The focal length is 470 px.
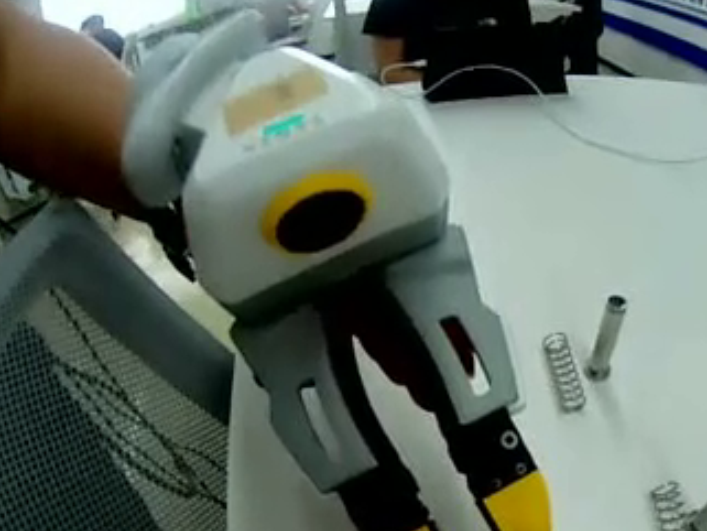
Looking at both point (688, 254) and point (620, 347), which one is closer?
point (620, 347)

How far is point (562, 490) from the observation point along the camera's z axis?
0.640 feet

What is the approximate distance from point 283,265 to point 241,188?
0.106 ft

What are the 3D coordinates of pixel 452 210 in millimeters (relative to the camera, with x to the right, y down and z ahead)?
(88, -51, 415)

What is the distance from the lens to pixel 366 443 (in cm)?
13.5

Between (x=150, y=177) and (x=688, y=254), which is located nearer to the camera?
(x=150, y=177)

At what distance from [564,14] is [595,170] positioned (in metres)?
1.93

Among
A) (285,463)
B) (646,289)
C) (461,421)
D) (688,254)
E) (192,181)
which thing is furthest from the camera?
(688,254)

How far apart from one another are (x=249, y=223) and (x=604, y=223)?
1.163 feet

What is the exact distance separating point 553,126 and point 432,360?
51.6 cm

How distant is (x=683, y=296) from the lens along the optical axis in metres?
0.28

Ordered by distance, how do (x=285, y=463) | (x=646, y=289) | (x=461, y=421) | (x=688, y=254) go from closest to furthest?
(x=461, y=421)
(x=285, y=463)
(x=646, y=289)
(x=688, y=254)

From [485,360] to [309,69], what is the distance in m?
0.10

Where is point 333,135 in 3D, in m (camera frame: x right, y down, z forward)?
(-0.006, -0.029, 0.101)

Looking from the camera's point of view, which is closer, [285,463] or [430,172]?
[430,172]

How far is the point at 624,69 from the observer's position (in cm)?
329.5

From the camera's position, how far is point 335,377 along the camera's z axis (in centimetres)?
14.4

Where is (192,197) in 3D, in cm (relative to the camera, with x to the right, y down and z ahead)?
(-3.8, -1.6, 10.2)

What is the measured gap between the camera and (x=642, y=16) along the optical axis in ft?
9.33

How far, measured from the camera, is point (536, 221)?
38.2cm

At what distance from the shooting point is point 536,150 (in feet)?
1.62

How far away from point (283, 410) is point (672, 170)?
50.3cm

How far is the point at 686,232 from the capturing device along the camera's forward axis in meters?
0.34
